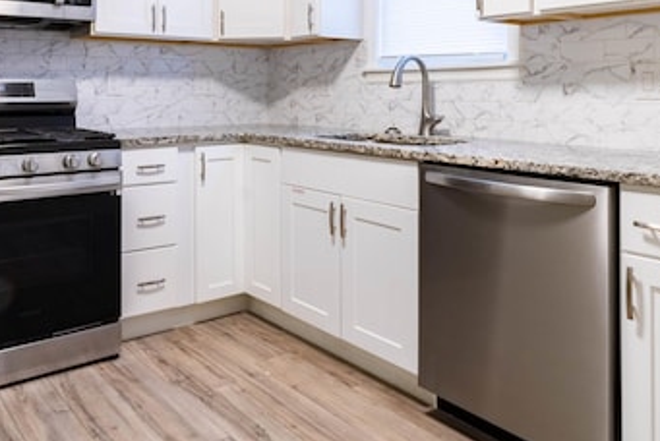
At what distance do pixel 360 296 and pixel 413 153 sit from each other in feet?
2.19

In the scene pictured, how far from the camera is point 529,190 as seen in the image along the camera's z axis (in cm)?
193

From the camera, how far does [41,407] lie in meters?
2.23

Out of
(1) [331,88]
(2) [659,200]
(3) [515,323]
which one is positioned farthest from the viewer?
(1) [331,88]

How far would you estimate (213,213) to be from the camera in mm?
3042

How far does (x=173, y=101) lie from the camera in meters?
3.46

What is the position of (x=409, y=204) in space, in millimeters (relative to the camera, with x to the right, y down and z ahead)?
(279, -69, 2334)

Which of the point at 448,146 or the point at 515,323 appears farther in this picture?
the point at 448,146

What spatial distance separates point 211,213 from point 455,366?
1.38 m

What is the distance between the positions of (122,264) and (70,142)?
666mm

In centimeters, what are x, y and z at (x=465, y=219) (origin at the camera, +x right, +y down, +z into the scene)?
(43, -1, 214)

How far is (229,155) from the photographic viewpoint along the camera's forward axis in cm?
304

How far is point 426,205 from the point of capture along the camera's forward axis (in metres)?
2.26

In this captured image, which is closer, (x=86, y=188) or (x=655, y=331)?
(x=655, y=331)

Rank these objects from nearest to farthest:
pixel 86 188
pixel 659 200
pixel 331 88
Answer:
pixel 659 200
pixel 86 188
pixel 331 88

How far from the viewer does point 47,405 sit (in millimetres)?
2247

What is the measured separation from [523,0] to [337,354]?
5.45 ft

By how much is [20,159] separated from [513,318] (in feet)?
6.02

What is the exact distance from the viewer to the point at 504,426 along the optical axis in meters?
2.14

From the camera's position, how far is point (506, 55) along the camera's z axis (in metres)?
2.76

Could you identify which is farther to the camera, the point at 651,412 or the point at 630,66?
the point at 630,66

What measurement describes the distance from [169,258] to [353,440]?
4.02ft

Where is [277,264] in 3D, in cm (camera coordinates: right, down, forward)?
(-26, 20, 300)
